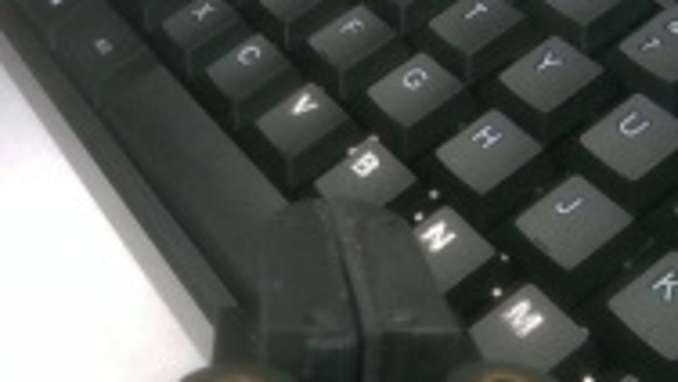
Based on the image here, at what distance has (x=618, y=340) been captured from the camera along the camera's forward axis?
0.118 m

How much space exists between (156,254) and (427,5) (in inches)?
2.91

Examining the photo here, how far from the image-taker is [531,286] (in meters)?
0.122

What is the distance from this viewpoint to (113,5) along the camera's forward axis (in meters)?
0.182

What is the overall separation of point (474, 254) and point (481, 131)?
2.4cm

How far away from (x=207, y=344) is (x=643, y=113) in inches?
3.37

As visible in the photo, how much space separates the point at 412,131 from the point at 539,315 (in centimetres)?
4.0

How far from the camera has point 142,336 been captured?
0.486 ft

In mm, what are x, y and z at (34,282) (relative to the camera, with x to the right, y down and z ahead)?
(-64, 19, 158)

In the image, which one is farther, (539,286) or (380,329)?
(539,286)

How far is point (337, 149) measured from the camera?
14.4 cm

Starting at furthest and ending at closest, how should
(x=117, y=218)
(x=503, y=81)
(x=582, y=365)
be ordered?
(x=117, y=218) > (x=503, y=81) > (x=582, y=365)

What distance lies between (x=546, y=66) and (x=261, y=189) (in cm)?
5.5

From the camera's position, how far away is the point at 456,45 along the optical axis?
150 millimetres

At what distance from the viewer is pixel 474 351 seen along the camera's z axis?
78mm

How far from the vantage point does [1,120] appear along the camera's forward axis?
0.608 feet

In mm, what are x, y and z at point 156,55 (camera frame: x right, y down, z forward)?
(-41, -30, 172)

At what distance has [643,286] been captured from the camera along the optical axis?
0.119m

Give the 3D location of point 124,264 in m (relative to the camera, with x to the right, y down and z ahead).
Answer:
(-0.044, 0.015, 0.158)

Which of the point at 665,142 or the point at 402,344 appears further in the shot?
the point at 665,142

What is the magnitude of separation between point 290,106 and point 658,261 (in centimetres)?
6.8

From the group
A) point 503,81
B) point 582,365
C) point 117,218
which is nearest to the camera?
point 582,365

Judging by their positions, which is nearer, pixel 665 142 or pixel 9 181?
pixel 665 142
